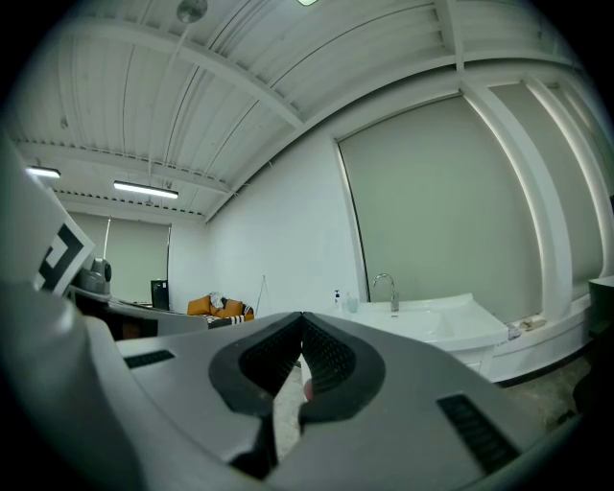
> checking depth order, the vanity at <432, 322> or the spot at <304, 211> nearer the camera?
the vanity at <432, 322>
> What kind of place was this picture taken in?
It was taken indoors, in a white-walled room with a beamed white ceiling and large covered windows.
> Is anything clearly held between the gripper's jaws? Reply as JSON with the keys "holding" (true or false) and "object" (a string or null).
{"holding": false, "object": null}
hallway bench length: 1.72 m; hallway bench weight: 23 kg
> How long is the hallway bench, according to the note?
1.72 m
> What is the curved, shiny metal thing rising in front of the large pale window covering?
It is a faucet.
